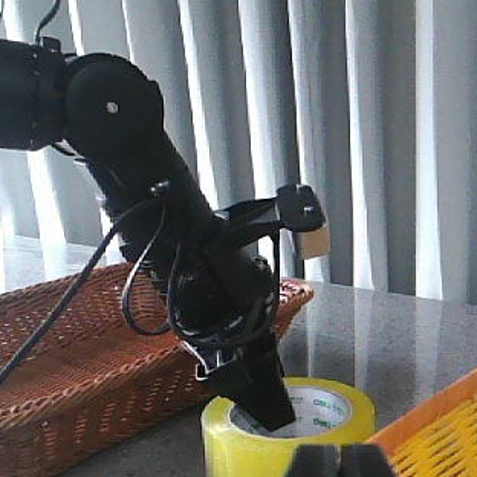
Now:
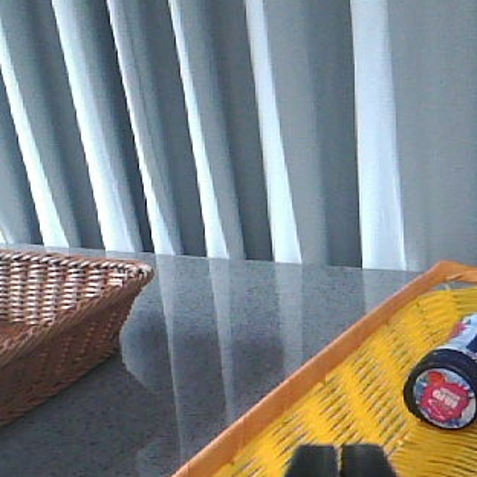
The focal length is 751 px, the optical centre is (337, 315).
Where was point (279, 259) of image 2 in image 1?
[420, 294]
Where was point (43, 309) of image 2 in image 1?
hidden
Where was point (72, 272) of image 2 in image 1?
hidden
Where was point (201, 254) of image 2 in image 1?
[347, 284]
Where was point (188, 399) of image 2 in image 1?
hidden
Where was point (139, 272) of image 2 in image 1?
[302, 291]
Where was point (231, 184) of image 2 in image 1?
[383, 221]
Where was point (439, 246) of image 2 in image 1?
out of view
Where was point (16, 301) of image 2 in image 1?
hidden
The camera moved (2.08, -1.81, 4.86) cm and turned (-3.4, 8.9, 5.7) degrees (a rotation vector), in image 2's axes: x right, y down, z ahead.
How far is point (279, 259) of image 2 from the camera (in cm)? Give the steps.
Same point in image 1: (420, 294)
Lens distortion: small
Corrected for the turn = (420, 294) rotated by (3.4, -8.9, -5.7) degrees = (299, 247)
Shift in x = 299 - 279 = 20 px
Pixels from centre = 299 - 337 = -38 px
Depth = (focal length · move right - pixels from centre · move ahead) / shift = (751 · 2.08 - (-38) · 4.86) / 20 = (1562.08 - (-184.68)) / 20 = 1746.76 / 20 = 87.3 cm
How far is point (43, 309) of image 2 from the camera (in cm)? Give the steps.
Same point in image 1: hidden, so can't triangulate
Depth ≈ 67.3 cm
